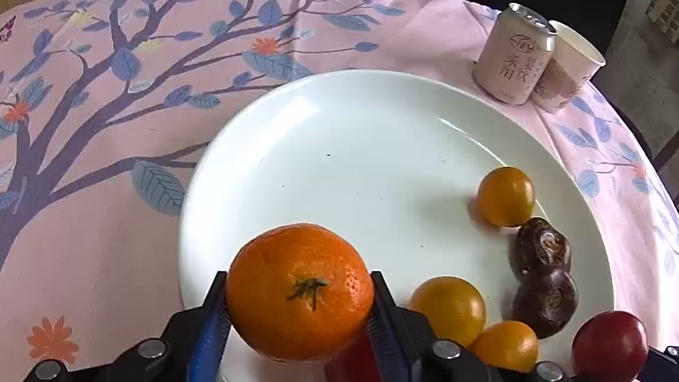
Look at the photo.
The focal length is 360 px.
> Reading the scene right to left like a line of text, which comes first, the dark wrinkled fruit seen at (546, 297) or the tangerine seen at (297, 286)?
the dark wrinkled fruit
> Looking at this photo, which side of the tangerine seen at (297, 286) holds the dark wrinkled fruit seen at (546, 297), left or right?
right
> If the dark wrinkled fruit seen at (546, 297) and the tangerine seen at (297, 286) were slid sideways until both sat on one line of sight from the camera, which would block the view of the other, the tangerine seen at (297, 286) or the dark wrinkled fruit seen at (546, 297)?
the tangerine
> If a radar at the camera scanned the scene, which of the dark wrinkled fruit seen at (546, 297) or the tangerine seen at (297, 286) would give the shorter echo delay?
the tangerine
